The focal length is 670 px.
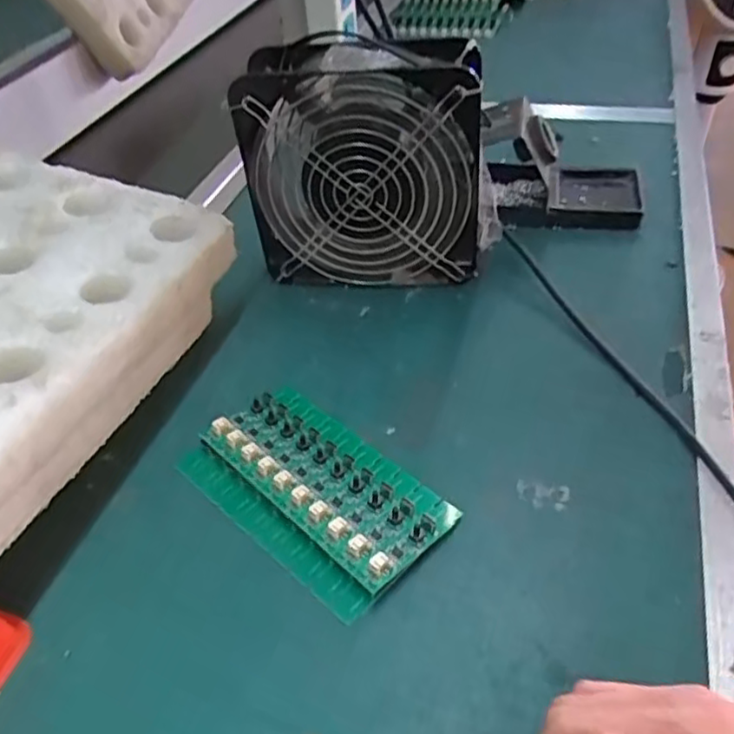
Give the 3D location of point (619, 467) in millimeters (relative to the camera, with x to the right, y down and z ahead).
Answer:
(132, 52, 347)

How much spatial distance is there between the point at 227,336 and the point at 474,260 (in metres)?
0.174

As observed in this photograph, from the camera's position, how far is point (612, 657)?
276mm

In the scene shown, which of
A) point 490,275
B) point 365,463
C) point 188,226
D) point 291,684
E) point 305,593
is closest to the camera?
point 291,684

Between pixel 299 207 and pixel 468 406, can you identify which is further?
pixel 299 207

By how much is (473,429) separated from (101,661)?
0.218m

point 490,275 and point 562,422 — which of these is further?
point 490,275

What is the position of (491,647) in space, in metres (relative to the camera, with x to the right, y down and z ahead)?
(0.053, 0.120, 0.284)

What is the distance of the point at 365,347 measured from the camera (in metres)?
0.429

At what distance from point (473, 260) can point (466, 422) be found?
12.9cm

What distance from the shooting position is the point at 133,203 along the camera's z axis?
0.417m

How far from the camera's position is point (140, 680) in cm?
28.5

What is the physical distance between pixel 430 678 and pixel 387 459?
0.114 metres

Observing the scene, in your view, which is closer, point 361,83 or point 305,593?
point 305,593

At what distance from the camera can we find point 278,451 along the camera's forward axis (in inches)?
14.29

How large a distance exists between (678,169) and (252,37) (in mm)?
416

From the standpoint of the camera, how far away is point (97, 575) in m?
0.325

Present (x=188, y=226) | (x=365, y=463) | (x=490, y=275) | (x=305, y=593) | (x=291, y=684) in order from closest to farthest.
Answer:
(x=291, y=684) < (x=305, y=593) < (x=365, y=463) < (x=188, y=226) < (x=490, y=275)

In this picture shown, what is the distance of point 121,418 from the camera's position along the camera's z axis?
37.5 cm

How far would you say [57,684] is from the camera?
0.954 feet

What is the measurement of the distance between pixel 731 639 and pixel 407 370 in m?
0.214

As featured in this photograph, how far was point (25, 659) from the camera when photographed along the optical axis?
0.989 ft

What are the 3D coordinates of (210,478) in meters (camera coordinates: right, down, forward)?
(-0.085, 0.061, 0.362)
